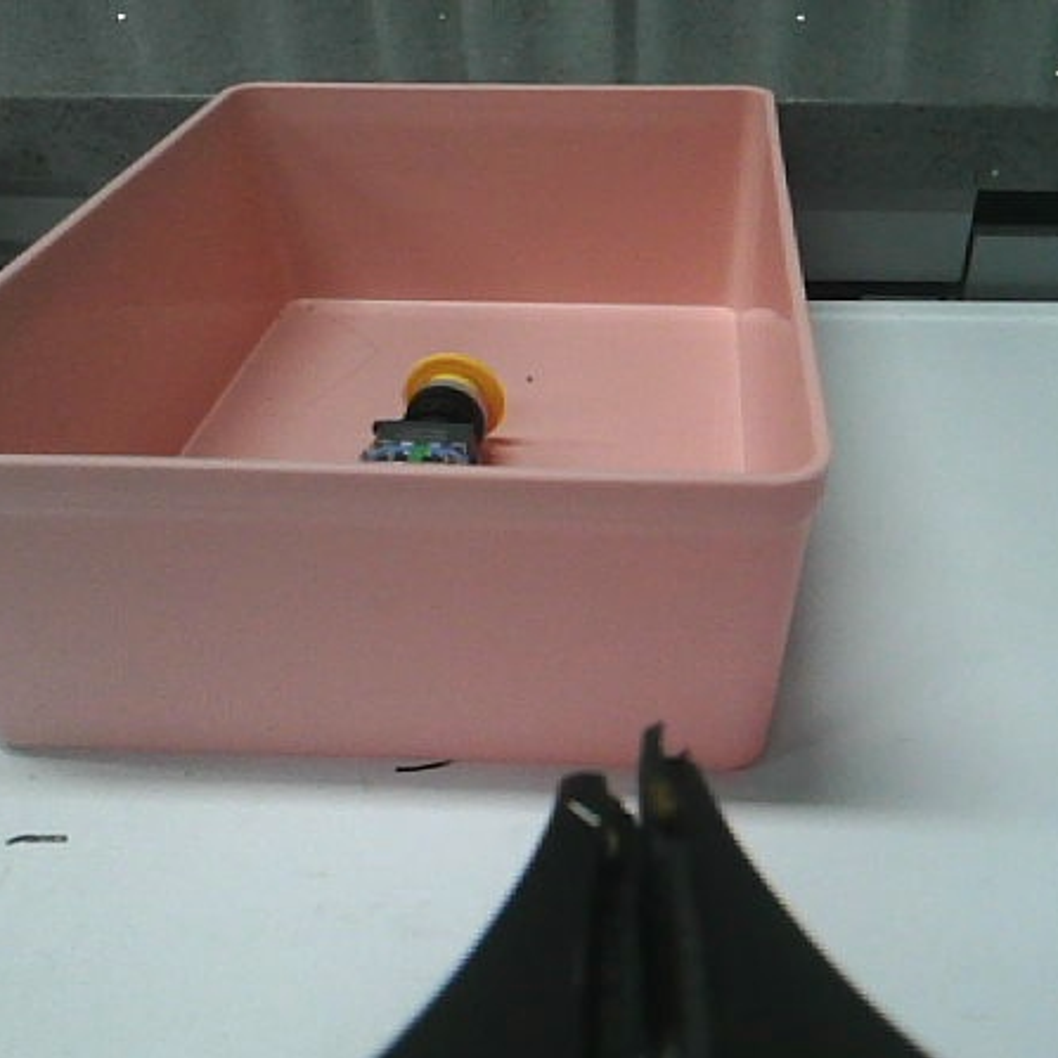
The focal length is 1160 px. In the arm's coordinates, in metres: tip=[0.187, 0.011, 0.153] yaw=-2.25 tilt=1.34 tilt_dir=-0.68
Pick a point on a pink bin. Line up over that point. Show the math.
Pink bin: pixel (128, 519)
Where the gripper would land: below the image
Offset right in the image ≈ -0.117 m
Offset up in the image ≈ 0.148 m
Image right, in the arm's axes = (cos(yaw), sin(yaw)) = (cos(-2.25), sin(-2.25)) = (-0.628, -0.778)
Image up, in the arm's axes = (-sin(yaw), cos(yaw)) = (0.778, -0.628)
Move = offset right × image right + offset up × image up = -0.117 × (-0.628, -0.778) + 0.148 × (0.778, -0.628) = (0.189, -0.002) m
Target = tip + move = (0.187, 0.011) + (0.189, -0.002) = (0.376, 0.009) m
Distance to move = √(0.189² + (-0.002)²) = 0.189 m
Lined up to begin with (within 0.02 m)? 0.189 ≥ 0.02, so no
